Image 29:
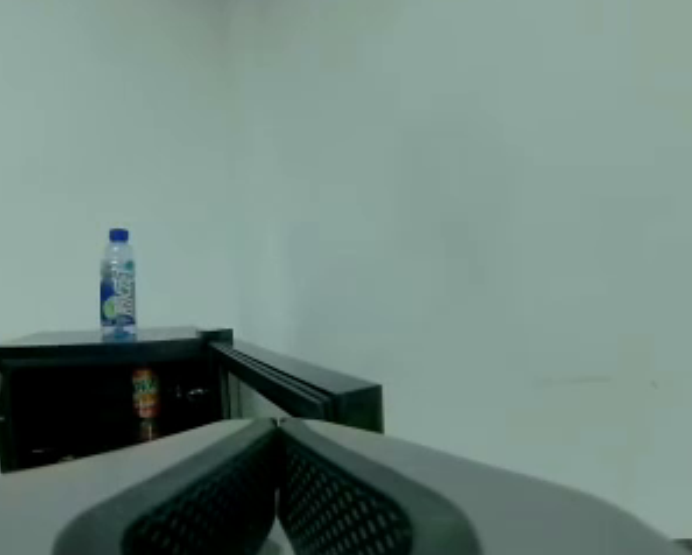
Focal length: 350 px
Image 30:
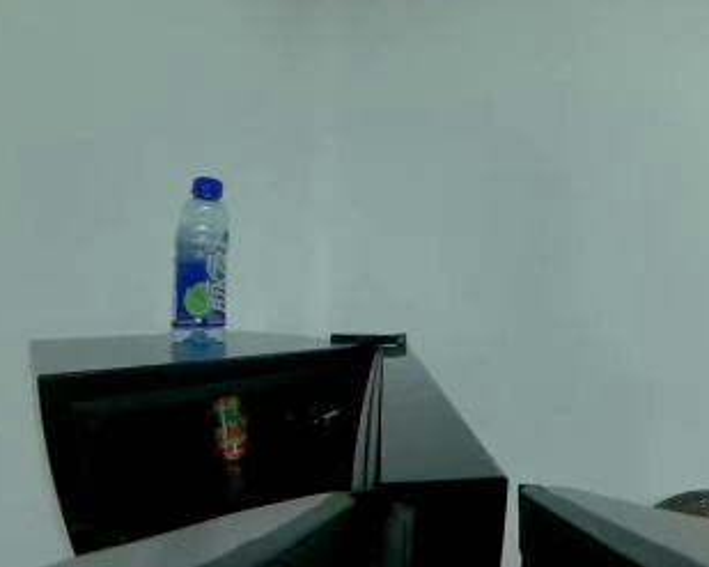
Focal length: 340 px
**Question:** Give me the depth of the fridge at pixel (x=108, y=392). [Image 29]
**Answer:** 579 millimetres.

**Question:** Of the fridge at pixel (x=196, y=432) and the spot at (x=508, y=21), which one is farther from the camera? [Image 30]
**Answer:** The spot at (x=508, y=21).

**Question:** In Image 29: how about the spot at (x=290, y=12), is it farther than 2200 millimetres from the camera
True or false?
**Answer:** False.

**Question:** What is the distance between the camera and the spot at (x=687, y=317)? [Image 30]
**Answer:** 533 millimetres.

